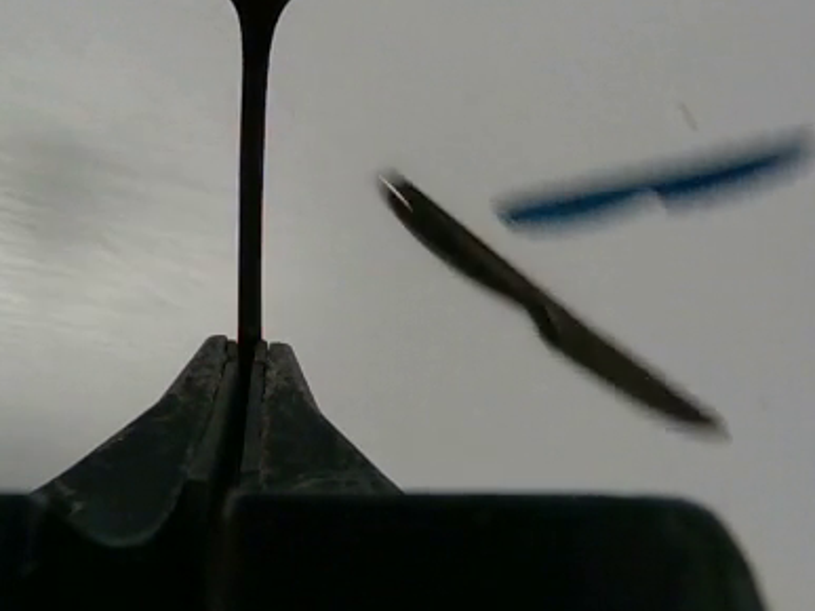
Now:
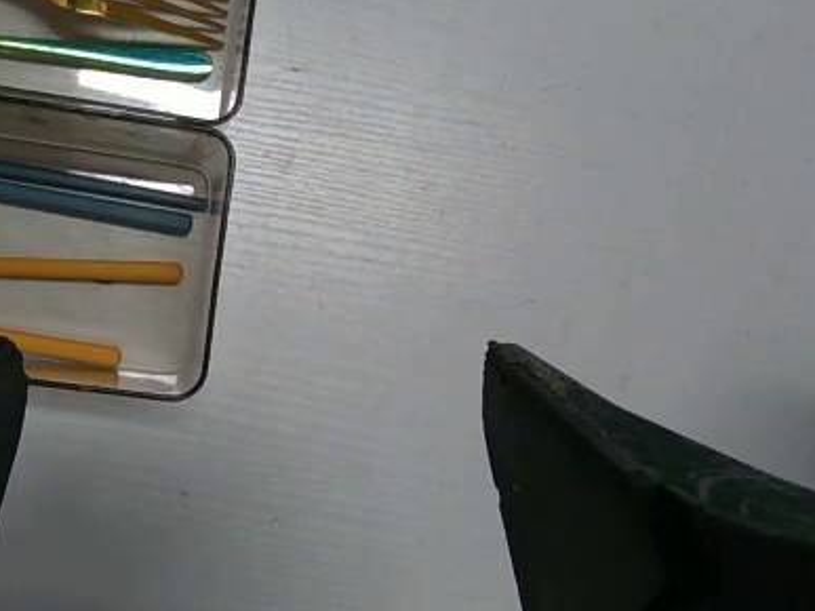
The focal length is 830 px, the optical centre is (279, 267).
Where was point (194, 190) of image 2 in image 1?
out of view
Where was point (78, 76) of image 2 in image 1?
out of view
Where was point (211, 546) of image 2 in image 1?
out of view
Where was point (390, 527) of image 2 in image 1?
out of view
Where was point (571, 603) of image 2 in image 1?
on the gripper
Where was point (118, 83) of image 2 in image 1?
out of view
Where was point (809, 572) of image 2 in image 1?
on the gripper
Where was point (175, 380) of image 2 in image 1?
out of view
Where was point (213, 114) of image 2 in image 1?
out of view
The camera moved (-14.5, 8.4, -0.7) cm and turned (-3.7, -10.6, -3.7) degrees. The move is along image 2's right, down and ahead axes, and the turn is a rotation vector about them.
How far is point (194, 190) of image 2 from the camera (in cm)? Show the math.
Same point in image 1: out of view, so can't triangulate
Depth ≈ 29.1 cm
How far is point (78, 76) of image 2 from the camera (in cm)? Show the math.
Same point in image 1: out of view, so can't triangulate
Depth ≈ 28.7 cm
